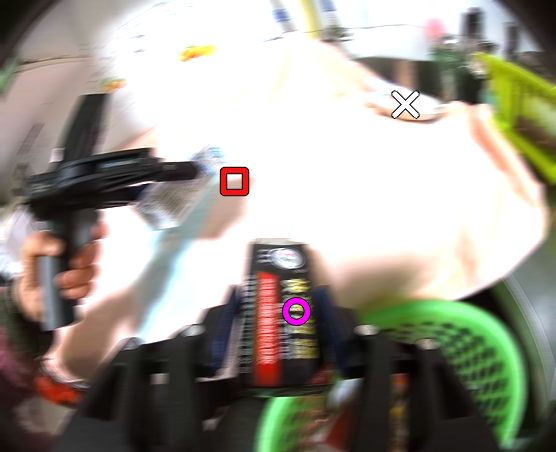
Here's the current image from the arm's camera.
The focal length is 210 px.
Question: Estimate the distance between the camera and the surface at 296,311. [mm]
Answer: 106

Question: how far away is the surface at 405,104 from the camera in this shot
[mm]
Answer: 357

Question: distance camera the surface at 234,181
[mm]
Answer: 339

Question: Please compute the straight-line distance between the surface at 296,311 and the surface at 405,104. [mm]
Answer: 509

